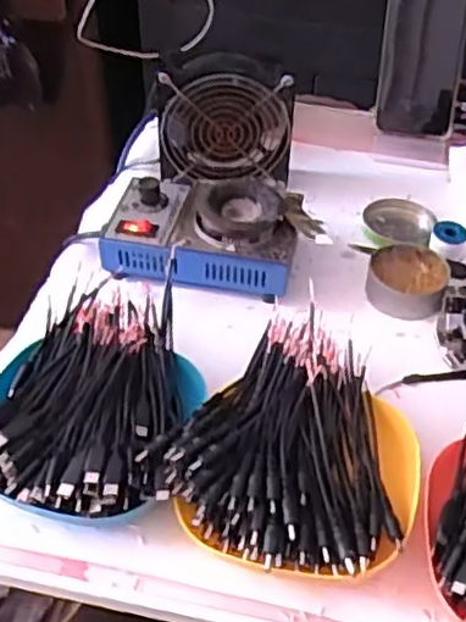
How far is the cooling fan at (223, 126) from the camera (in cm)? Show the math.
Endpoints: (153, 100), (294, 100)
Real size ≈ 12.8 cm
Apparent size = 294 - 153 = 141 px
Focal length ≈ 770 px
Distance = focal length · real size / apparent size = 770 · 12.8 / 141 = 69.9 cm
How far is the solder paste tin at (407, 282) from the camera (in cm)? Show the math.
Endpoints: (365, 282), (449, 282)
Real size ≈ 6.7 cm
Apparent size = 449 - 365 = 84 px
Distance = focal length · real size / apparent size = 770 · 6.7 / 84 = 61.4 cm
